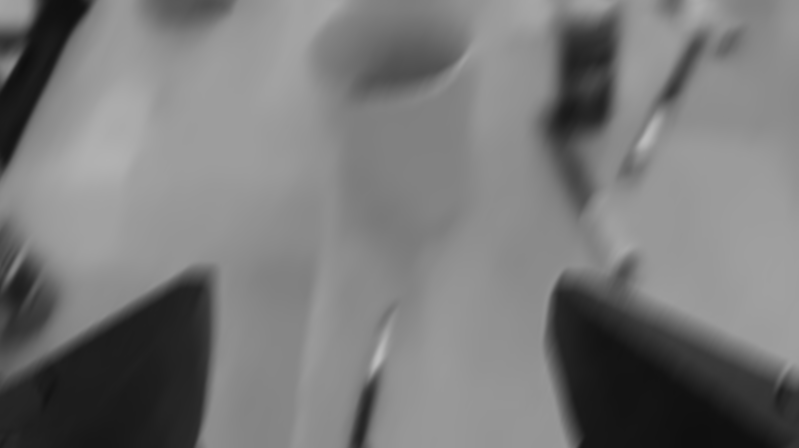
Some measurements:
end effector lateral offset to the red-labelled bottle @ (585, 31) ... right 5.1 inches
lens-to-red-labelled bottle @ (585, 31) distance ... 15.3 inches
